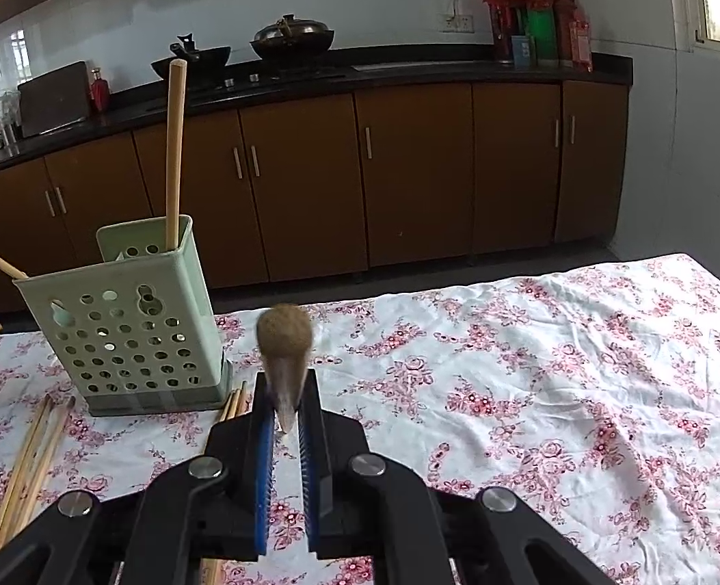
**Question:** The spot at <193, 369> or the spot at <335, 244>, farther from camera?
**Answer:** spot at <335, 244>

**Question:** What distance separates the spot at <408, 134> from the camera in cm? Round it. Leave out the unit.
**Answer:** 134

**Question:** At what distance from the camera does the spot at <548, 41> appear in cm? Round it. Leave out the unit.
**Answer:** 149

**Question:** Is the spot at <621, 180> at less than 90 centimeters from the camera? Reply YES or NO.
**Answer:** NO

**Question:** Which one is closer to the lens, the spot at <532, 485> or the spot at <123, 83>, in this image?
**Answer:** spot at <532, 485>

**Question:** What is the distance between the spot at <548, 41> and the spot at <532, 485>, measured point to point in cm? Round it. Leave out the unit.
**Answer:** 189

